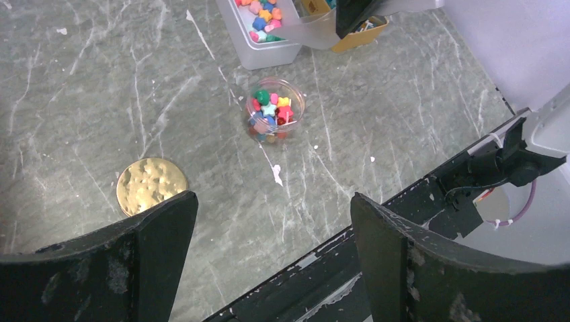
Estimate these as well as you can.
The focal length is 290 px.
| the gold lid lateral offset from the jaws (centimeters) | 16.2 left |
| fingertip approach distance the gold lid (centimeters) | 12.6 |
